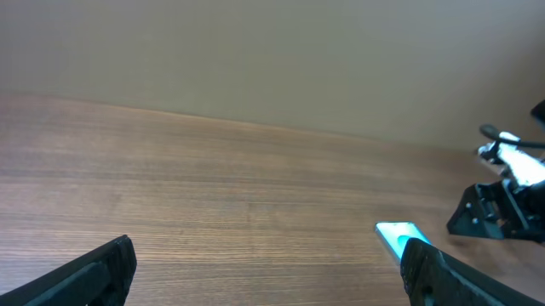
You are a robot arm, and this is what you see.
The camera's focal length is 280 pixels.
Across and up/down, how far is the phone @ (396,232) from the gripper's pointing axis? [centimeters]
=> 17.5 centimeters right and 19.9 centimeters down.
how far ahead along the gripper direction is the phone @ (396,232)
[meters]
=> 0.230 meters.
